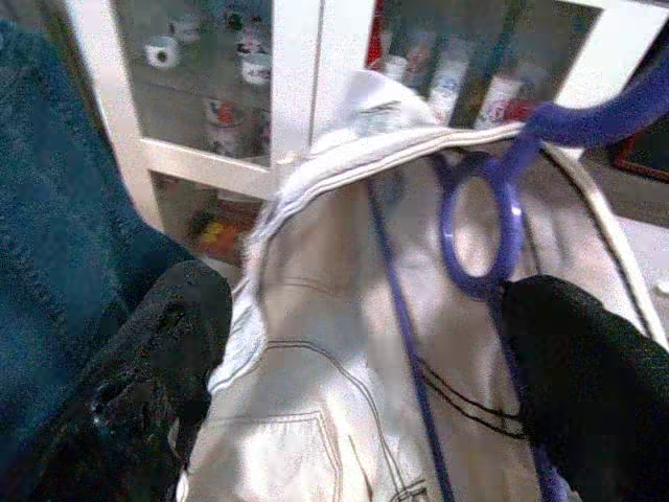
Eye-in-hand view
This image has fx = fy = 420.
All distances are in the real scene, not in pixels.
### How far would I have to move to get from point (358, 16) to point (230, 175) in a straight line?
35.4 centimetres.

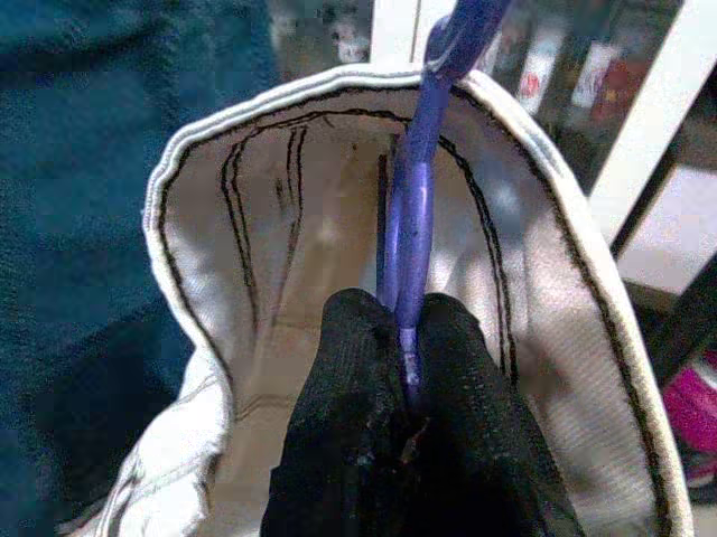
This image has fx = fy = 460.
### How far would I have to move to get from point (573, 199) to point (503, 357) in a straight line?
4.4 centimetres.

